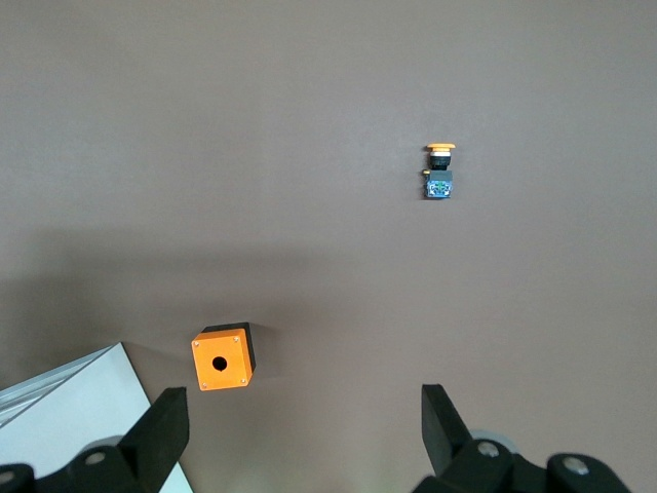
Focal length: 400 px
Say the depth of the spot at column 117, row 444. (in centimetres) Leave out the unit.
11

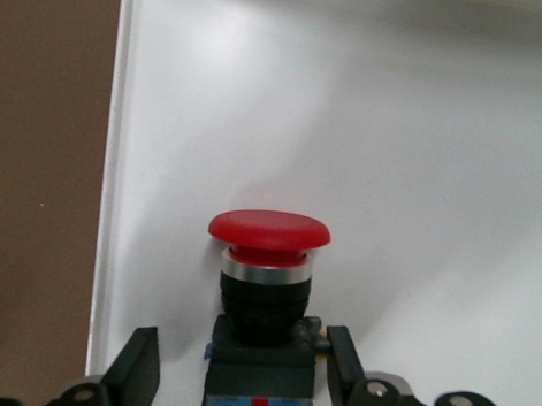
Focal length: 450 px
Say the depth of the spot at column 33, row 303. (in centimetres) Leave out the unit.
30

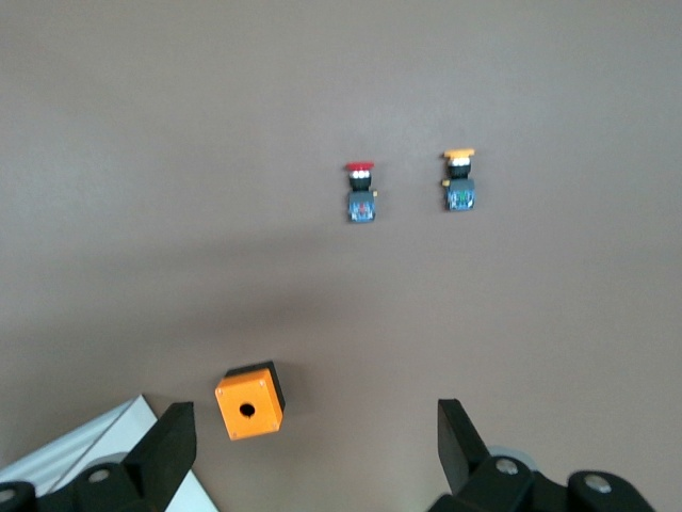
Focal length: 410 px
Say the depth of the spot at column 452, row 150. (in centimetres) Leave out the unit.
55

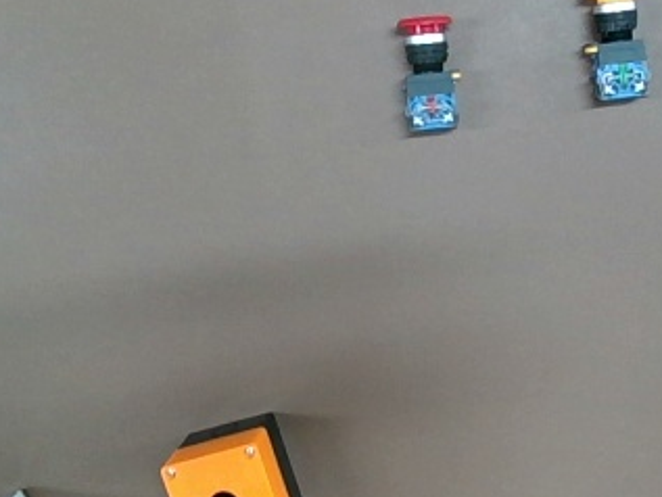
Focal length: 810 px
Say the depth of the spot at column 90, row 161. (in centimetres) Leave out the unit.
61

